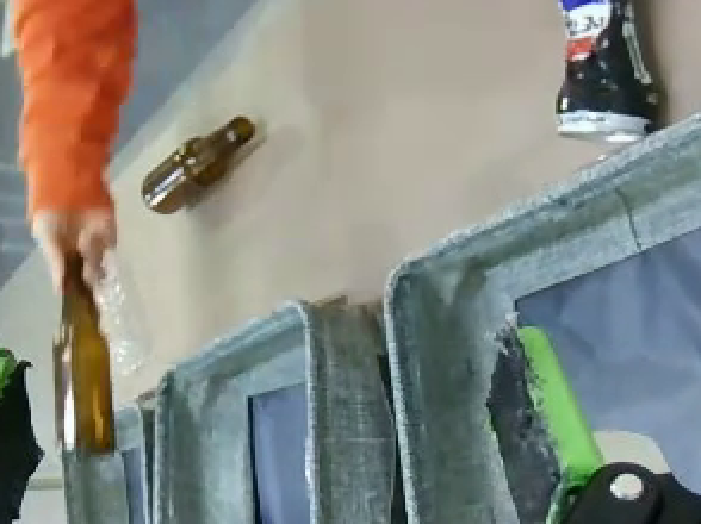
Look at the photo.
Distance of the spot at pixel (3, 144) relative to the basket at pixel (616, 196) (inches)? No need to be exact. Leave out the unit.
176

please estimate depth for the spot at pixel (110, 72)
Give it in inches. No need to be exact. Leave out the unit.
30

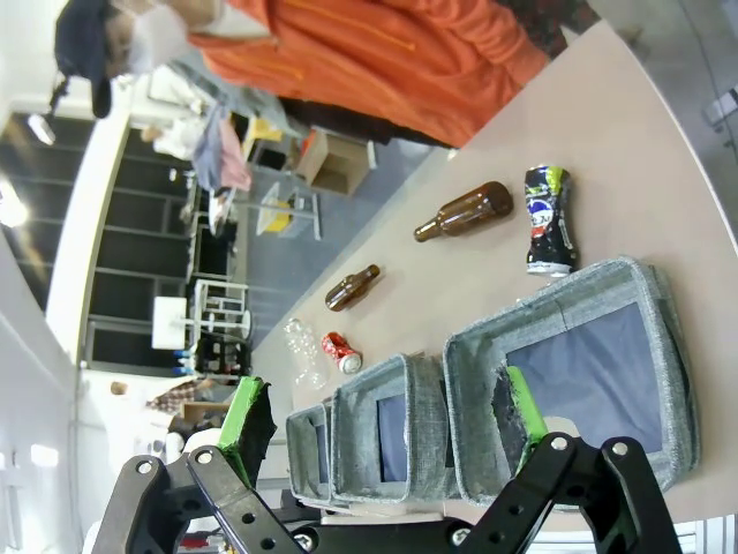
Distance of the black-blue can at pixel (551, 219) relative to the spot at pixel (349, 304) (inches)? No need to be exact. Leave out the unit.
24

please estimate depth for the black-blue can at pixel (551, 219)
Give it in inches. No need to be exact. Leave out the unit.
18

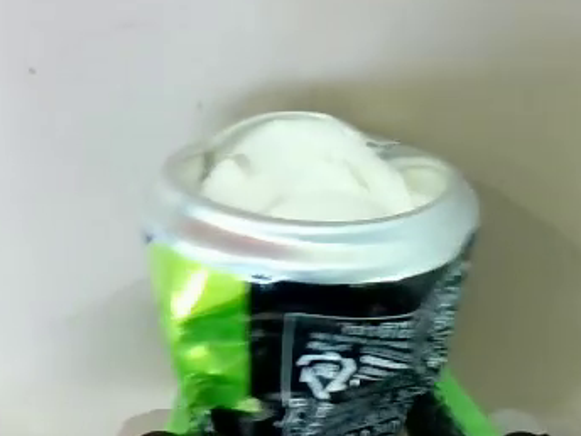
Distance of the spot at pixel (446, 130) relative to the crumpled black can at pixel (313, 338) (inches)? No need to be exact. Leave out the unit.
2

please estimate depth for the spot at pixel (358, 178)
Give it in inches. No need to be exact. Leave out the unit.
4

